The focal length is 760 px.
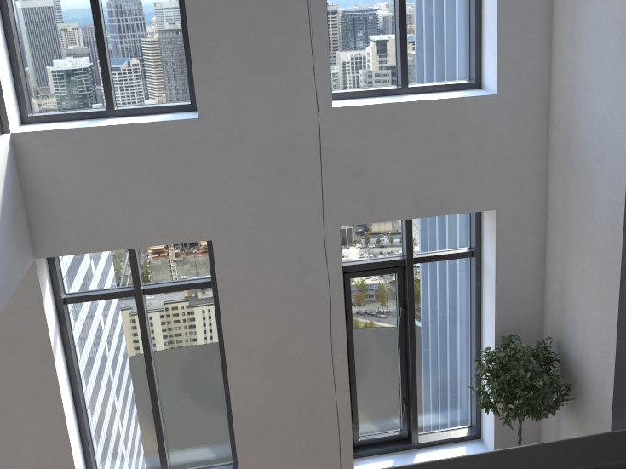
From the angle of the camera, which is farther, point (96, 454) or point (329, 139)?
point (96, 454)

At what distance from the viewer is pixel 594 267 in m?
5.46

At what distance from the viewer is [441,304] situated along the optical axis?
22.5 ft

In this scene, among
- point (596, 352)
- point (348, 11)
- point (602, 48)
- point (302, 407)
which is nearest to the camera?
point (602, 48)

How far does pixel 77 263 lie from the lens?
20.6 ft

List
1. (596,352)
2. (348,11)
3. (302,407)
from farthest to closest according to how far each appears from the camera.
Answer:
1. (302,407)
2. (348,11)
3. (596,352)

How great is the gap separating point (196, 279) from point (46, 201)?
1412mm

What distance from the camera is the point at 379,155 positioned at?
585 cm

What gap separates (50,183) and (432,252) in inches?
126

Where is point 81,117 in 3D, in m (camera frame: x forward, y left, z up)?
(5.81, 1.75, 0.88)

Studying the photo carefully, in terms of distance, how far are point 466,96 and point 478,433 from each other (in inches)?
130

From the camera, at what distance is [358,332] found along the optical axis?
6.82 m

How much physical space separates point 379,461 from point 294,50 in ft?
12.6

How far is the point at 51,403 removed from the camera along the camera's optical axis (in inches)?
241

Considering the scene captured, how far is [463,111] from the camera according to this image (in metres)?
5.83

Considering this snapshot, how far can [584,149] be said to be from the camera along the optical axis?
17.7 ft

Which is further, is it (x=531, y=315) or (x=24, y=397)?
(x=531, y=315)

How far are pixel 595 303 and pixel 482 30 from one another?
2326 mm

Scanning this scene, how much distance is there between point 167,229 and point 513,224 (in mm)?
2788

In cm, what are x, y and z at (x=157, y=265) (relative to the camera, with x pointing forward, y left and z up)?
(637, 128, -25)

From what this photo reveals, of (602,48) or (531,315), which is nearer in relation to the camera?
(602,48)

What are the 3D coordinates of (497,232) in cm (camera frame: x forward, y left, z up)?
(619, -153, 1)

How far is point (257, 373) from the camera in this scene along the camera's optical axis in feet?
20.6
